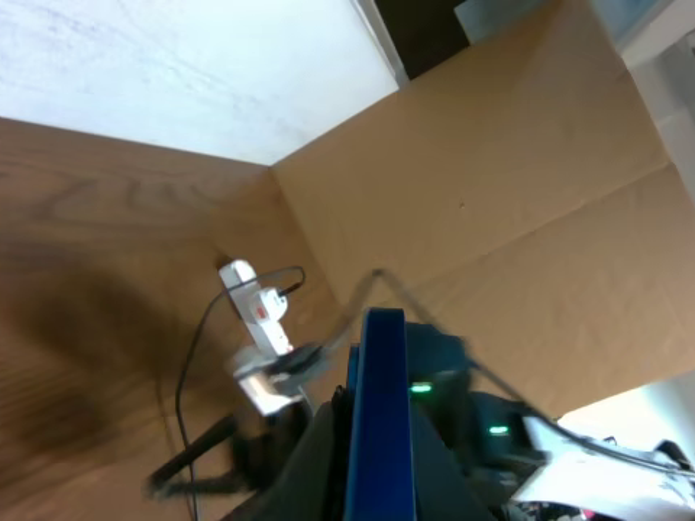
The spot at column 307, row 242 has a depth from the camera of 1.138 m.
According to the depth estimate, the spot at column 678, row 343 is 0.913 m from the camera.
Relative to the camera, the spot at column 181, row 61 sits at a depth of 0.545 m.
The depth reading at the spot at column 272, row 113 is 0.835 m.
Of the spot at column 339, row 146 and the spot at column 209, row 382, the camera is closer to the spot at column 209, row 382.
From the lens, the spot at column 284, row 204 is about 1.122 m away.
